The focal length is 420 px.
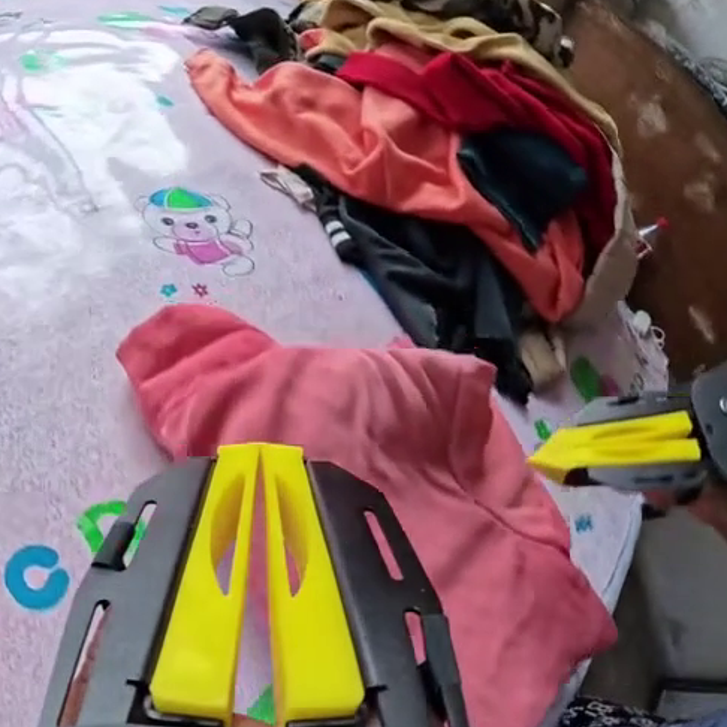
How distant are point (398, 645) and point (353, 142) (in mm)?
603

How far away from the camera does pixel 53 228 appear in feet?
1.091

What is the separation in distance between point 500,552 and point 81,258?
17.74 inches

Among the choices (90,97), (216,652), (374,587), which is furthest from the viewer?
(90,97)

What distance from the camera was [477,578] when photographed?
0.300 metres

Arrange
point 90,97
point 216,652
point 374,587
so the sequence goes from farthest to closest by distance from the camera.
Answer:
point 90,97, point 374,587, point 216,652

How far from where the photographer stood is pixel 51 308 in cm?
28.8

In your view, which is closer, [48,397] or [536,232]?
[48,397]

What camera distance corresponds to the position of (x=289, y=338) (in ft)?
1.327

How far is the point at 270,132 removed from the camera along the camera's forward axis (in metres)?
0.570

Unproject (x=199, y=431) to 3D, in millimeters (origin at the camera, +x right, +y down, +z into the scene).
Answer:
(-101, 41, 245)

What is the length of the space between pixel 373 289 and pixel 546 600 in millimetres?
377

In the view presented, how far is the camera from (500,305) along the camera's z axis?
1.893 ft

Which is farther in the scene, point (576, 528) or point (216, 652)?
point (576, 528)

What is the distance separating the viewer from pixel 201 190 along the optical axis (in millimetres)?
463

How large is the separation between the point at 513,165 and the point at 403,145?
6.51 inches

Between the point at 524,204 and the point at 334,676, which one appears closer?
the point at 334,676

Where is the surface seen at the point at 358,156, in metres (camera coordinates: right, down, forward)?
(0.006, -0.272, 0.538)

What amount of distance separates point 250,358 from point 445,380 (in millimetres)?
145

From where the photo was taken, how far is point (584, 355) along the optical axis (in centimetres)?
80.9

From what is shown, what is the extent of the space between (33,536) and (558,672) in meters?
0.419

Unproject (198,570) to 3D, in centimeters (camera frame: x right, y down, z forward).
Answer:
(-3.2, 4.1, 7.2)

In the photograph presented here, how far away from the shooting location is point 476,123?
1.875 ft
